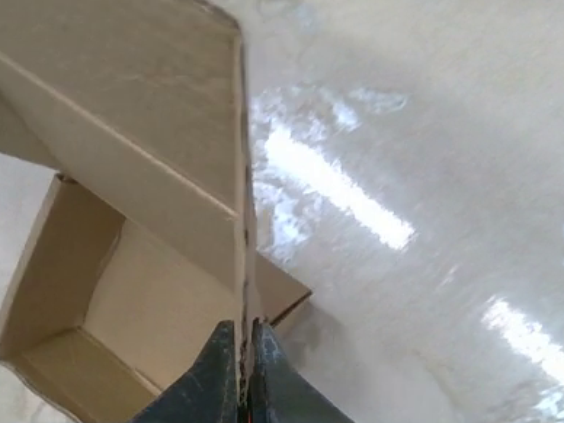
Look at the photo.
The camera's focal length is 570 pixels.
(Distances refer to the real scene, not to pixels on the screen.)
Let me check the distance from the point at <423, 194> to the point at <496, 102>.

0.058 m

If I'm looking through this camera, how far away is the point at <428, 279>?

0.283 m

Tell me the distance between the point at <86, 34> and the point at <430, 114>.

0.223 m

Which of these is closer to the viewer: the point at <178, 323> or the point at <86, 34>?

the point at <86, 34>

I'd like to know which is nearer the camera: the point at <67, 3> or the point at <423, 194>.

the point at <67, 3>

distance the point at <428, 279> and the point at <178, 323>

0.127 m

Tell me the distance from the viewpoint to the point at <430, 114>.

0.308 m

